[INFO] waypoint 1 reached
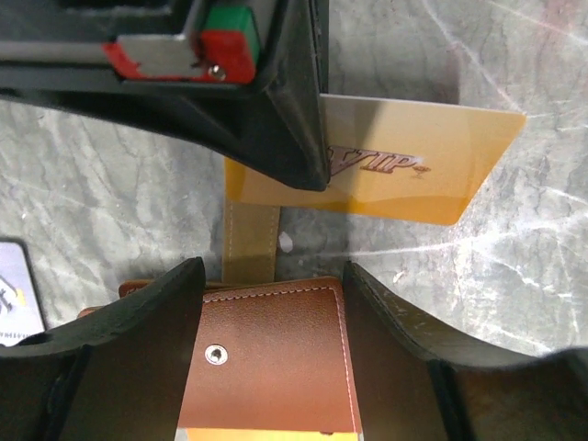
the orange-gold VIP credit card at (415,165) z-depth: 12.6 centimetres
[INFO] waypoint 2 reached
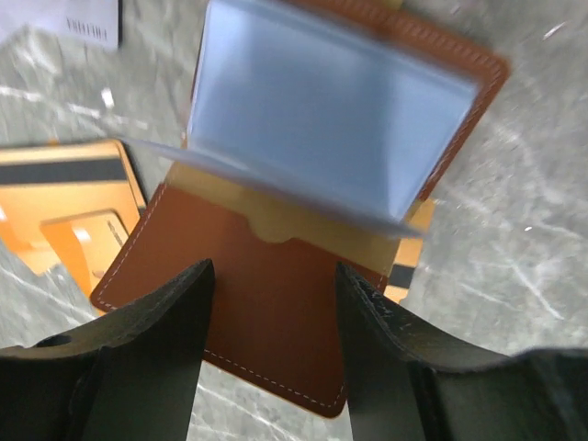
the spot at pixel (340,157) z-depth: 14.8 centimetres
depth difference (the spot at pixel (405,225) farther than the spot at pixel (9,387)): 12.1 centimetres
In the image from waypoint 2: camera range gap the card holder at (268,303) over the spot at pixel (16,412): 10.2 centimetres
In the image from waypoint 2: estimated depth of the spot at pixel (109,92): 17.5 centimetres
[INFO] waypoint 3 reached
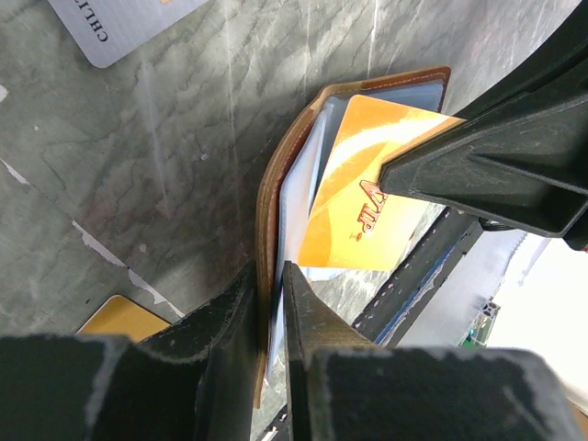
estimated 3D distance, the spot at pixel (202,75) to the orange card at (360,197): 8.6 centimetres
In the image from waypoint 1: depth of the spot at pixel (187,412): 17.7 centimetres
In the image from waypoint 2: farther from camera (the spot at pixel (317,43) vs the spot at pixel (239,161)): the spot at pixel (239,161)
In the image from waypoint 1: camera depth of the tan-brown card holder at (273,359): 16.1 centimetres
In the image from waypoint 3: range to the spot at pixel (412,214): 19.3 centimetres
